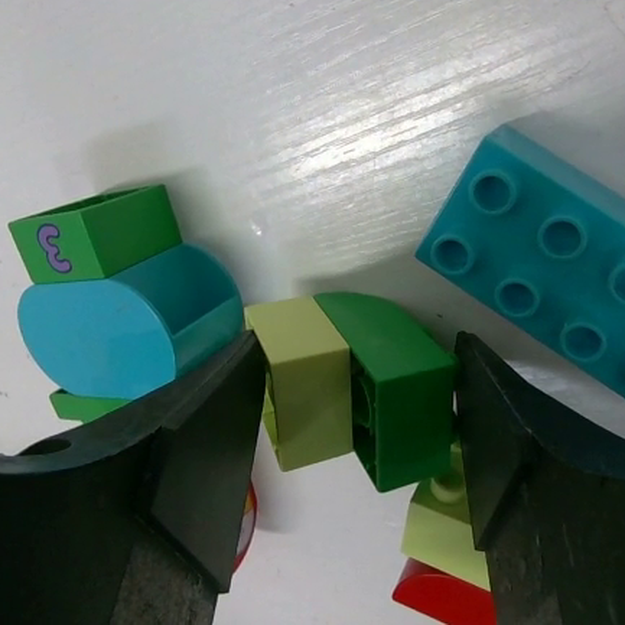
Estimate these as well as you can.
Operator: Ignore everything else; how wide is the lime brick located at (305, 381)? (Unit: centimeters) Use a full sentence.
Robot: Side to side, the width of the lime brick located at (305, 381) is about 1.9 cm.
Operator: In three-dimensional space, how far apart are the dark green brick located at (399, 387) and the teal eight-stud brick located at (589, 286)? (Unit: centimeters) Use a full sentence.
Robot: From the dark green brick located at (399, 387) to the teal eight-stud brick located at (589, 286) it is 4.5 cm.
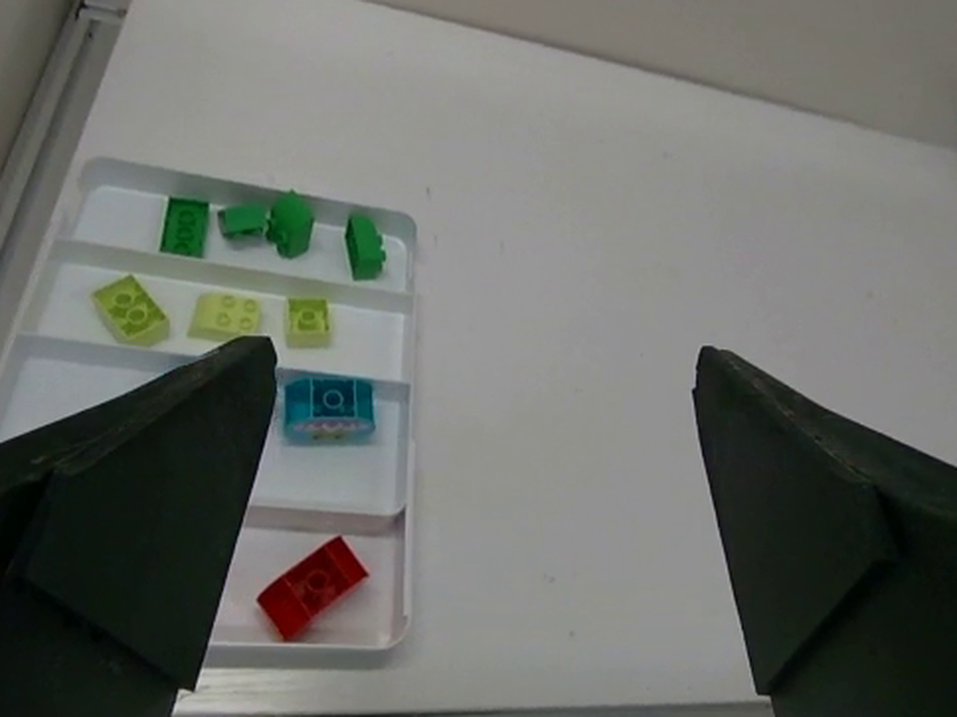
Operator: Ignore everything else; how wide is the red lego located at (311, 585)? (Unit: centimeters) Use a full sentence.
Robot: Side to side, the width of the red lego located at (311, 585) is about 3.3 cm.
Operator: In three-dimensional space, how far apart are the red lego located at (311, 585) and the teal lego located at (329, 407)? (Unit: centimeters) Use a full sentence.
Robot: From the red lego located at (311, 585) to the teal lego located at (329, 407) it is 11.4 cm.
